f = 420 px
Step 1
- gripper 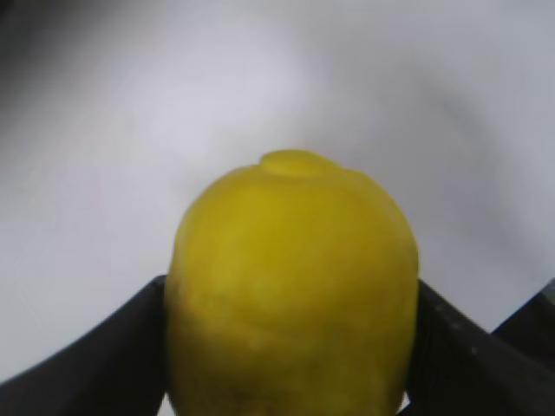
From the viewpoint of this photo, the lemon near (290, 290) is eighty millimetres away.
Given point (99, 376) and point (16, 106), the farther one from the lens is point (16, 106).
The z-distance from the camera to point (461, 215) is two hundred four millimetres.
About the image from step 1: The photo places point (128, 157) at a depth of one hundred ninety-seven millimetres.
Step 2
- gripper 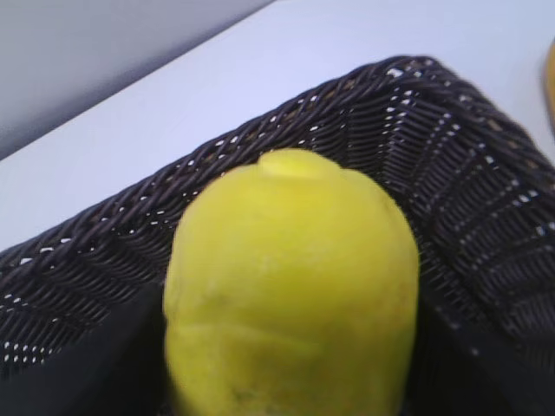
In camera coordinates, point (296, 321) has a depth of seventy-six millimetres.
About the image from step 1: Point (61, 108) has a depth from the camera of one hundred ninety-four millimetres.
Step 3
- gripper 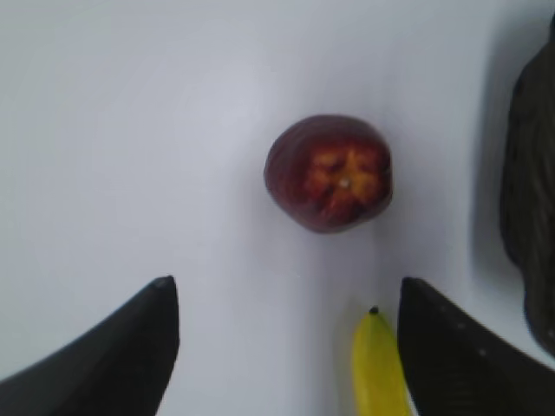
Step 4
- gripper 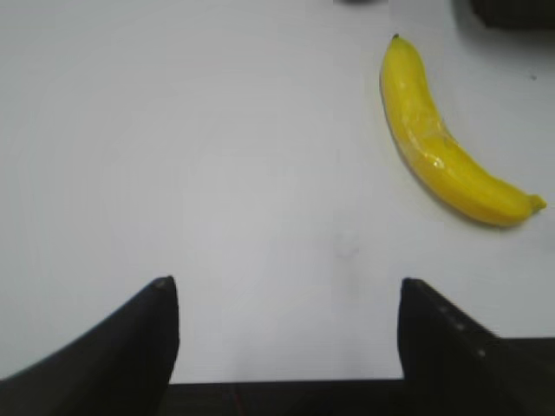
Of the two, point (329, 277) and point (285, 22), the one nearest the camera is point (329, 277).
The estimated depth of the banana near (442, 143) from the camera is three hundred thirty-four millimetres.
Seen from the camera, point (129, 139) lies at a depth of three hundred sixty millimetres.
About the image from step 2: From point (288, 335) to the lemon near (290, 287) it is nine millimetres.
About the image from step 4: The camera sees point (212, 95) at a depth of three hundred eighty millimetres.
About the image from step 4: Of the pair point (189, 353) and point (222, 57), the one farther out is point (222, 57).
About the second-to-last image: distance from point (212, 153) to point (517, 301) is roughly two hundred eight millimetres
